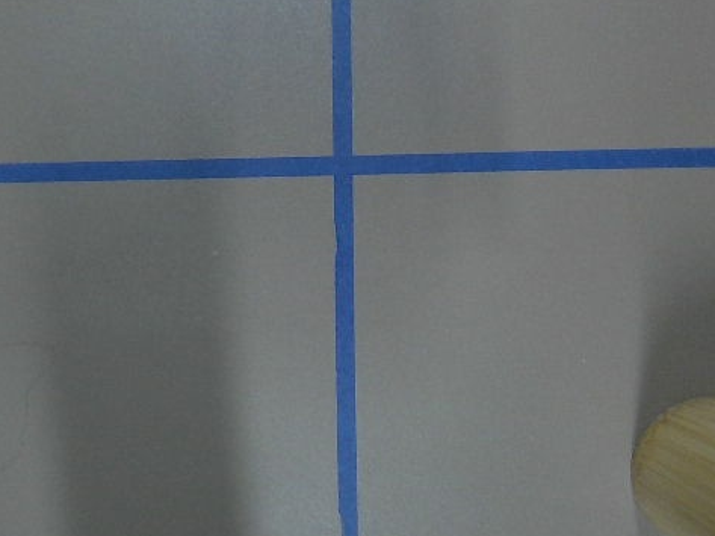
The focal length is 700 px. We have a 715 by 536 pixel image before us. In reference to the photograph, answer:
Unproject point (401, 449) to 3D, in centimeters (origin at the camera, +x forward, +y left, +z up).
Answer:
(36.3, -2.3, -9.5)

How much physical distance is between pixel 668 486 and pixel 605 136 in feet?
0.571

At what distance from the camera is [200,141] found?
358 mm

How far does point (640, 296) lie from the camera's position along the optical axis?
0.370 m

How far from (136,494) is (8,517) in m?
0.070

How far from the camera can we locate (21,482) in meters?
0.354

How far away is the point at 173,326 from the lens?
1.174ft

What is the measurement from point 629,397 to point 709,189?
0.375ft

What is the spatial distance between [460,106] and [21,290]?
246mm

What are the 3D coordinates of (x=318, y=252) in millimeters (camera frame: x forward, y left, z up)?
(362, 20, 8)

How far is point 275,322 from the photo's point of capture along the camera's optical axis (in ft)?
1.183

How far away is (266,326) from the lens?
1.182ft

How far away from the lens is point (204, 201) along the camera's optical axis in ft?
1.177

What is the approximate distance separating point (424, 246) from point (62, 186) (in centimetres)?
19.0

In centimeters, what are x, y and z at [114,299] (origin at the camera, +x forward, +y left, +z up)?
(35.6, 12.7, -1.6)

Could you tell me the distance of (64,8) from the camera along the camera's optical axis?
1.164ft

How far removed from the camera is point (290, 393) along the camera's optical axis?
14.20 inches

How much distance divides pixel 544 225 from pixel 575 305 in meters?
0.044
